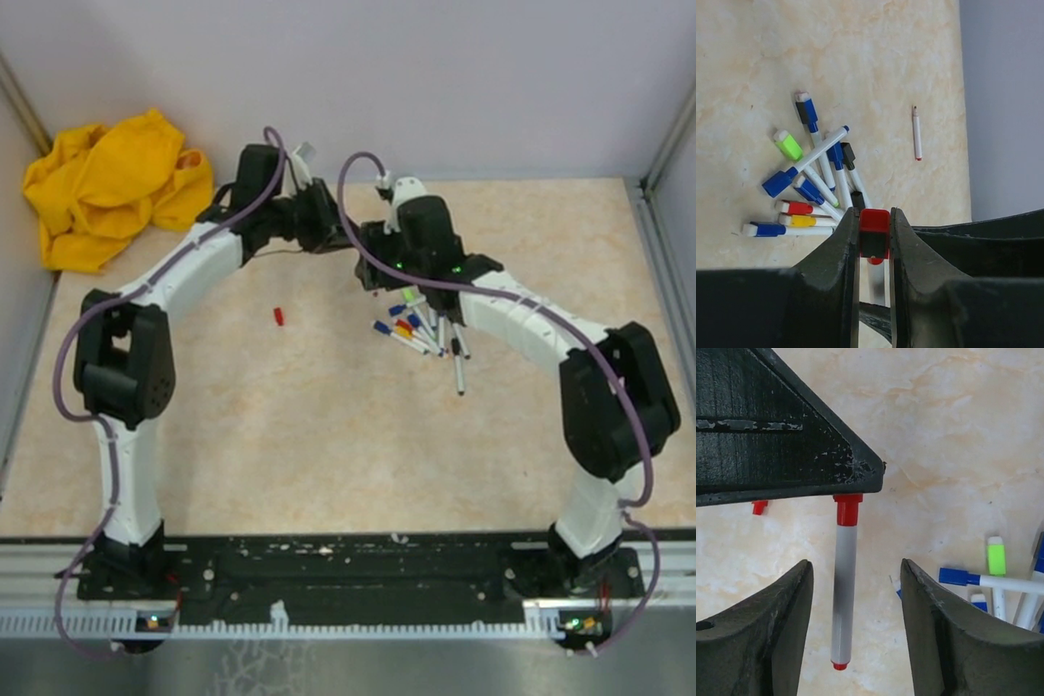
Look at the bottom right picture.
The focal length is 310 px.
| fingertip-to-red cap located at (847, 508) distance | 34 mm |
| finger-to-pen located at (843, 586) gap | 15 mm |
